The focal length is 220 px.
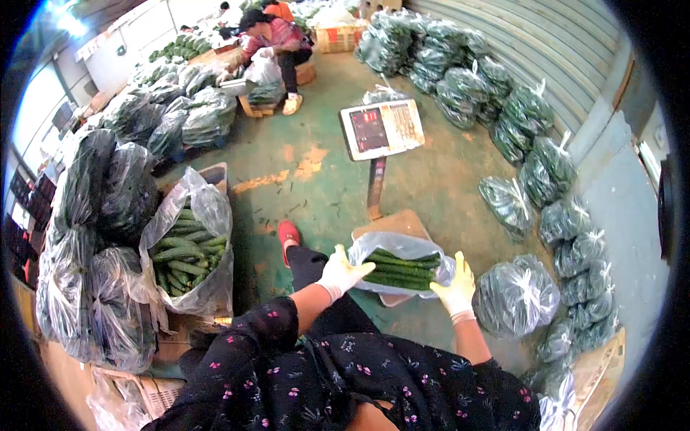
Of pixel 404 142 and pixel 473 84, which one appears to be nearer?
pixel 404 142

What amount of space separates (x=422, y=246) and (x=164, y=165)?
159.1 centimetres

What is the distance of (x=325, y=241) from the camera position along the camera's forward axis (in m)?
0.951

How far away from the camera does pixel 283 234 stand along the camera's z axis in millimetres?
936

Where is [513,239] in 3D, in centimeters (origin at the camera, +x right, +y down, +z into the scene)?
(93.1, 15.6, 89.7)

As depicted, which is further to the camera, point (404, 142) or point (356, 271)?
point (404, 142)

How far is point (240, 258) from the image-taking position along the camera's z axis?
0.954m

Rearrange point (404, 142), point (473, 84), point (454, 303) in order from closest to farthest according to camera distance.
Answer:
point (454, 303) → point (404, 142) → point (473, 84)

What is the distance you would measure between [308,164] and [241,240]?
1.800 feet

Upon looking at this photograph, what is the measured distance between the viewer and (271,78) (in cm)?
131.7

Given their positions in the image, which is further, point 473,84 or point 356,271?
point 473,84

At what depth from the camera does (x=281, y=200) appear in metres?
1.087

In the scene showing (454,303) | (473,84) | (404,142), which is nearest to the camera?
(454,303)

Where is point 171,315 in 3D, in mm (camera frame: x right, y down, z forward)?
(-584, 367, 528)

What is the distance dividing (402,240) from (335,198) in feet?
1.537

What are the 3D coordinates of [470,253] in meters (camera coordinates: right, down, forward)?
(0.619, 0.204, 0.897)

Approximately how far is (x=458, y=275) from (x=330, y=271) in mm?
317

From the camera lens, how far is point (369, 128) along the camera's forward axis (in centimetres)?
57.7

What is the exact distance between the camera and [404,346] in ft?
0.789

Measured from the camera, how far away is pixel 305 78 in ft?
5.123

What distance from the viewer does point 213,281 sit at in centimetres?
63.0

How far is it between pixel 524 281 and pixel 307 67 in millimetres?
2061

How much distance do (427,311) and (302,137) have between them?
3.935 ft
